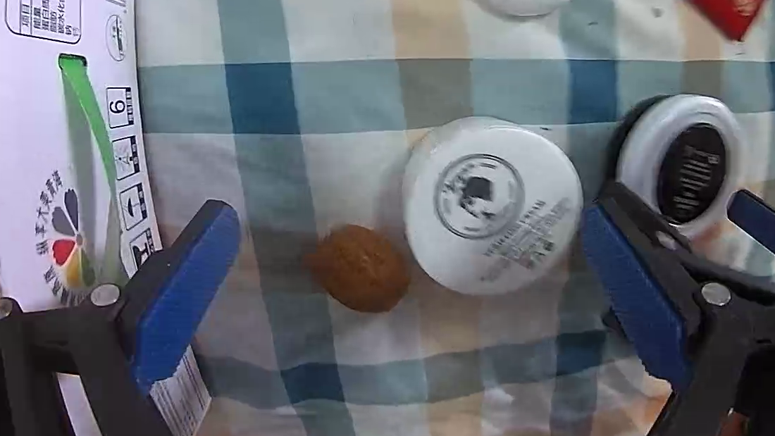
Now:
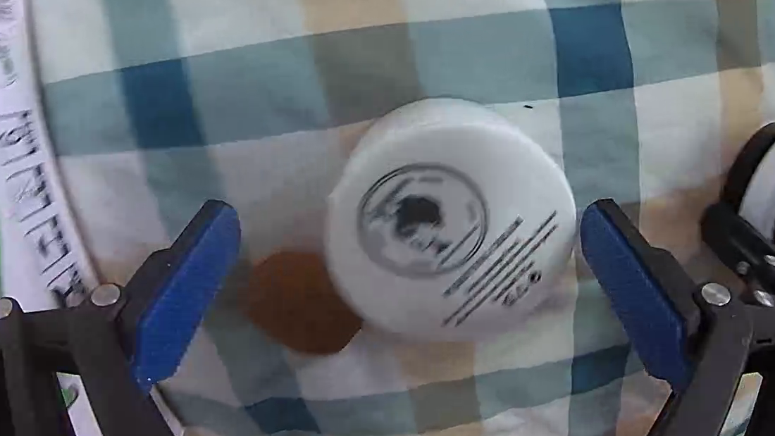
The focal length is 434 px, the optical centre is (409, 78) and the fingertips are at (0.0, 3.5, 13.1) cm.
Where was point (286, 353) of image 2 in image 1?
[334, 316]
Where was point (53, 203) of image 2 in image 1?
[139, 172]
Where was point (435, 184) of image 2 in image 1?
[490, 169]
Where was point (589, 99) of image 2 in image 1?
[588, 127]
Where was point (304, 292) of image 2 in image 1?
[360, 260]
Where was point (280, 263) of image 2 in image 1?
[344, 235]
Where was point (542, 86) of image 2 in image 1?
[557, 114]
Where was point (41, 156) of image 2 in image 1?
[135, 129]
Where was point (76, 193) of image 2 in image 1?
[160, 166]
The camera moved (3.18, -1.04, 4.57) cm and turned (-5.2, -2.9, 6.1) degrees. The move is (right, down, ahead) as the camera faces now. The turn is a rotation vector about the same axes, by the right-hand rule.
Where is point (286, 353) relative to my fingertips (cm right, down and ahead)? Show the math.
In image 1: (334, 316)
Lens distortion: too large to triangulate
Depth ≈ 13.8 cm
Right of the camera ≈ -4.8 cm
Down from the camera ≈ 10.6 cm
From the fingertips = (right, down, depth) - fingertips = (-4.8, 10.6, 13.8) - (0.0, 3.5, 13.1) = (-4.8, 7.1, 0.7) cm
Between the fingers? no
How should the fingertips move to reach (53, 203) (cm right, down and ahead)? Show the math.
In image 1: (139, 172)
Lens distortion: too large to triangulate
Depth ≈ 11.5 cm
Right of the camera ≈ -13.2 cm
Down from the camera ≈ 4.7 cm
From the fingertips = (right, down, depth) - fingertips = (-13.2, 4.7, 11.5) - (0.0, 3.5, 13.1) = (-13.2, 1.2, -1.6) cm
Between the fingers? no
